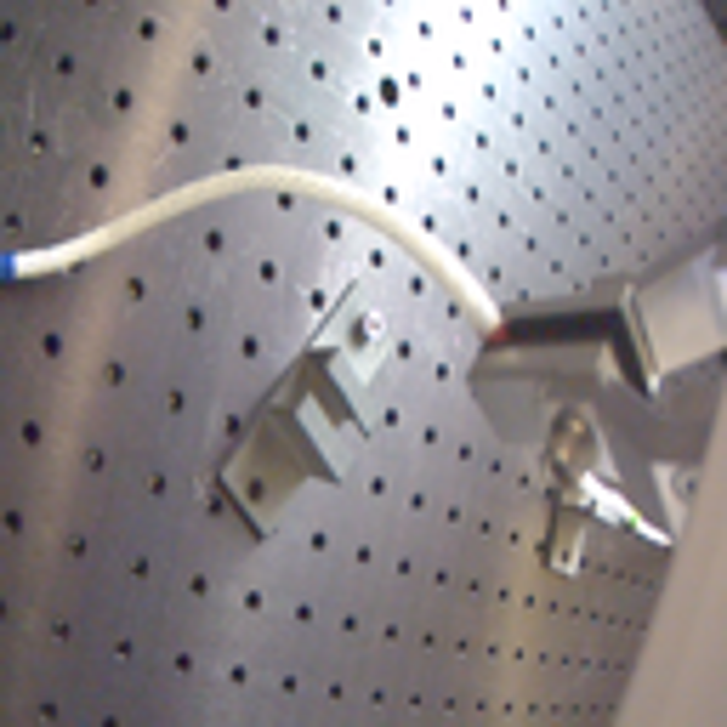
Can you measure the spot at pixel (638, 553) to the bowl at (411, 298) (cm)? This photo doesn't show any bowl.
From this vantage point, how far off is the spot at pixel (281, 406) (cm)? 22.5 centimetres.
